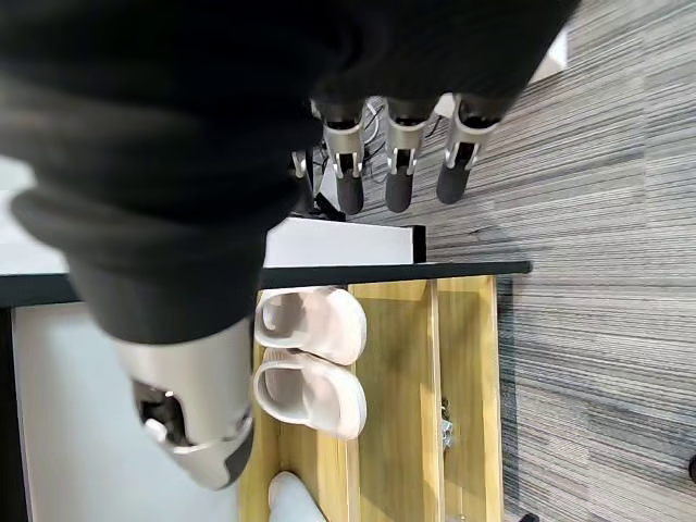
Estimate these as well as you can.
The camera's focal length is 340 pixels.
1. How far away does pixel column 59, row 284 sit from the point where this was shot?
11.2 inches
2. closest to cam between pixel column 216, row 295 and pixel column 347, row 128?
pixel column 216, row 295
3. How far is pixel column 342, row 327 away from pixel column 216, row 295?
14.3 inches
4. Would you say pixel column 174, row 467 lies more than 50 inches from where the camera is? (Y/N)
N
5. how much deeper in the frame is pixel column 631, row 294 than pixel column 342, row 327
6.8 inches
6. Let me check the distance from pixel column 417, row 492 to pixel column 631, row 294.
19.6 inches
7. what depth is pixel column 417, row 492 at
23.8 inches
8. Calculate the distance from pixel column 174, row 467 to pixel column 347, row 128.
24.1 inches
